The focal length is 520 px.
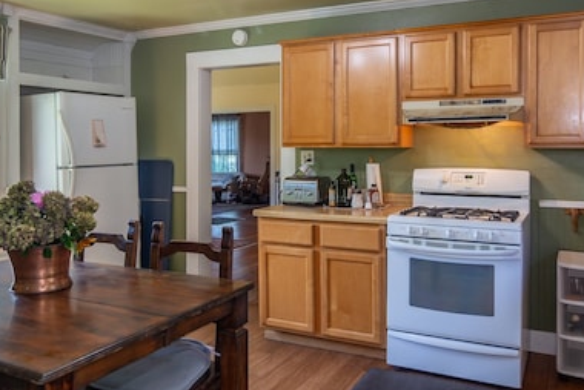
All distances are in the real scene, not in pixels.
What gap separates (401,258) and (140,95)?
304 centimetres

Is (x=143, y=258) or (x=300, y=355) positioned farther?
(x=143, y=258)

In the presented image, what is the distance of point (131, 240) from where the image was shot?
98.6 inches

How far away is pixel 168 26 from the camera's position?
15.0ft

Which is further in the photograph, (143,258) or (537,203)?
(143,258)

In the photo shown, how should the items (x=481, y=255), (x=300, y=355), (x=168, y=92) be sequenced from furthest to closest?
(x=168, y=92) → (x=300, y=355) → (x=481, y=255)

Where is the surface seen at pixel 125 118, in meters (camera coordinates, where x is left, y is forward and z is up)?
(1.40, 4.42, 0.65)

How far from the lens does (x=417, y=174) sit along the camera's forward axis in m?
3.51

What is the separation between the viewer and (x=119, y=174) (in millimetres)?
4366

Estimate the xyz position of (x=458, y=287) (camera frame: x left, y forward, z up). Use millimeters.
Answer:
(-942, 2912, -517)

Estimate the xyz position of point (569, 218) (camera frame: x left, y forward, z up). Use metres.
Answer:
(-1.74, 3.18, -0.15)

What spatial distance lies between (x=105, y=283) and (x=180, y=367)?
0.49m

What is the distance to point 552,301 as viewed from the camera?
3.26 meters

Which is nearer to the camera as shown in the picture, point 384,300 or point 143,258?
point 384,300

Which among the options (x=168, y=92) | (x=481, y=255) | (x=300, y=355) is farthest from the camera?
(x=168, y=92)

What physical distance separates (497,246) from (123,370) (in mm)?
1935

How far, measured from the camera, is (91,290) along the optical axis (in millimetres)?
2011

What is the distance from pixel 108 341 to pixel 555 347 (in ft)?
9.42

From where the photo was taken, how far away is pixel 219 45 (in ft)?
14.4

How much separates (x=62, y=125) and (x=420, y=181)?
2.66m

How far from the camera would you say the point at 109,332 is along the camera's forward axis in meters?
1.57

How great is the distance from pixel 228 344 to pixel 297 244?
4.96 ft

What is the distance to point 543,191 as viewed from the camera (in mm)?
3238
